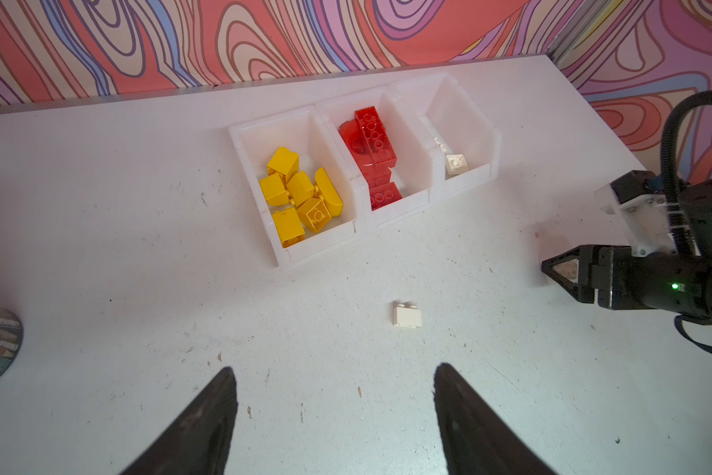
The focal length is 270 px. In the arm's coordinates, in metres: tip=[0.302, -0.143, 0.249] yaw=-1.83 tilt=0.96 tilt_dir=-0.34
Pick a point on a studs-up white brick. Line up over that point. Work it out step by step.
Studs-up white brick: at (408, 316)
Where the gripper would land: (304, 385)
Gap right in the image: about 0.125 m
Gap up in the image: about 0.069 m
Image right, in the arm's axes = (cos(yaw), sin(yaw)) = (cos(-1.83), sin(-1.83)) = (-0.256, -0.967)
Image up, in the arm's axes = (-sin(yaw), cos(yaw)) = (0.967, -0.256)
Move = gap right * image right + gap up * image up = 0.125 * (-0.256, -0.967) + 0.069 * (0.967, -0.256) = (0.035, -0.139) m
New position = tip + move = (0.302, -0.143) + (0.035, -0.139) = (0.337, -0.282) m
Length of the move = sqrt(0.035^2 + (-0.139)^2) = 0.143 m
Lined up before the move (within 0.02 m)? 0.143 >= 0.02, so no
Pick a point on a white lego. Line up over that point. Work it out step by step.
White lego: at (455, 160)
Where the gripper would land: (304, 385)
Gap right in the image: about 0.239 m
Gap up in the image: about 0.309 m
Image right, in the arm's axes = (cos(yaw), sin(yaw)) = (cos(-1.83), sin(-1.83)) = (-0.256, -0.967)
Image up, in the arm's axes = (-sin(yaw), cos(yaw)) = (0.967, -0.256)
Move = gap right * image right + gap up * image up = 0.239 * (-0.256, -0.967) + 0.309 * (0.967, -0.256) = (0.238, -0.310) m
New position = tip + move = (0.302, -0.143) + (0.238, -0.310) = (0.540, -0.453) m
Length of the move = sqrt(0.238^2 + (-0.310)^2) = 0.391 m
Lined up before the move (within 0.02 m)? 0.391 >= 0.02, so no
